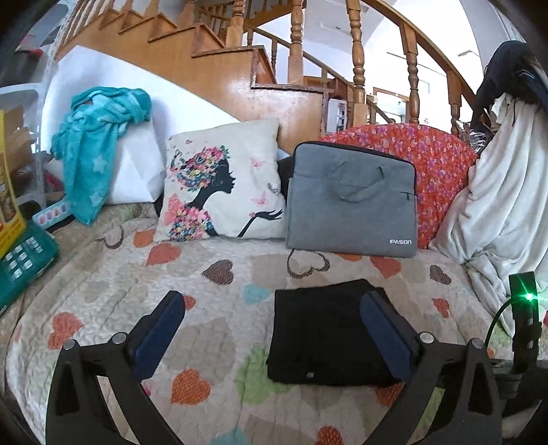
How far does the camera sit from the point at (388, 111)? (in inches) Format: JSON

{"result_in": 130.6}

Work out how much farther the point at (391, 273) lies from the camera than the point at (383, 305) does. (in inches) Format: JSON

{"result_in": 14.1}

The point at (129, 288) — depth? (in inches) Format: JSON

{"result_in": 14.0}

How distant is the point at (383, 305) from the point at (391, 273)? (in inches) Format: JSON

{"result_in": 17.0}

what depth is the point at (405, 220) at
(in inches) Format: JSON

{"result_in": 19.9}

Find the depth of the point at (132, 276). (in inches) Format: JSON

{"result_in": 15.2}

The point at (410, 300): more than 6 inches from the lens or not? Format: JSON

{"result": true}

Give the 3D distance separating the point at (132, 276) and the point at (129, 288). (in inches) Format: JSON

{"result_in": 1.5}

